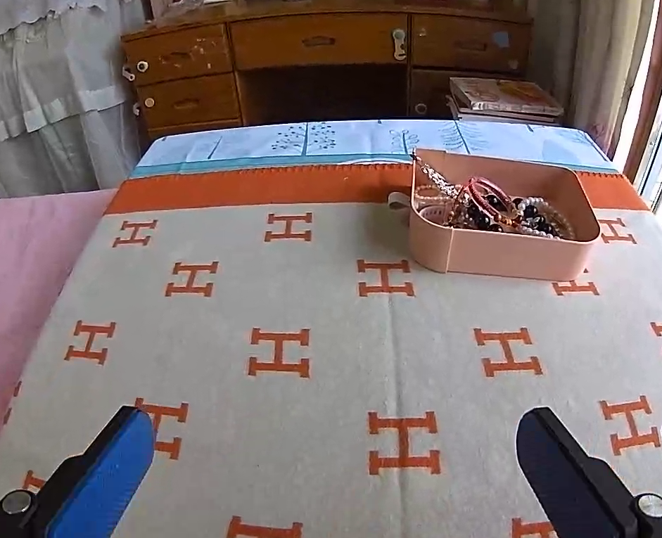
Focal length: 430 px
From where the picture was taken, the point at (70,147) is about 1214 mm away.
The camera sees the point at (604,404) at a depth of 263 mm.
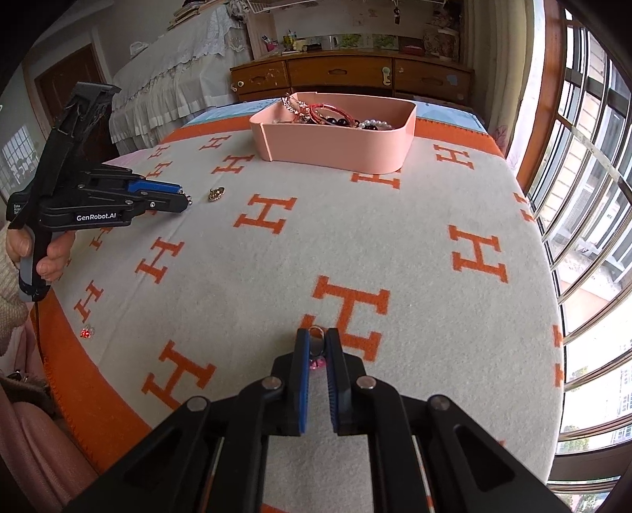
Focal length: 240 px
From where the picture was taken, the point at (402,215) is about 182 mm away.
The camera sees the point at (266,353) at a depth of 128 mm.
